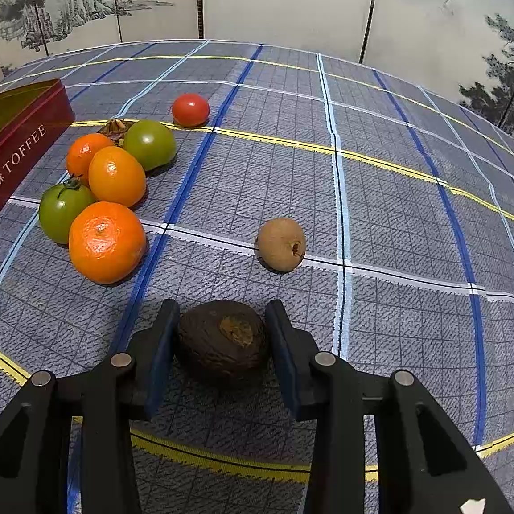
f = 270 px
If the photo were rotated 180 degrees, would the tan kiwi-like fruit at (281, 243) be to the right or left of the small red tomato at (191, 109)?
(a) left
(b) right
(a)

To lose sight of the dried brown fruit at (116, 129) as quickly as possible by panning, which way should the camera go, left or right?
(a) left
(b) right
(b)

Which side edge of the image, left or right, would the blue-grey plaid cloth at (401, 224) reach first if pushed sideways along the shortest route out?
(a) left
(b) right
(b)

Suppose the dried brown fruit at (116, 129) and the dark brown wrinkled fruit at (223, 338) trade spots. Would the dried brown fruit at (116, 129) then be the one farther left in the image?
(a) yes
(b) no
(b)

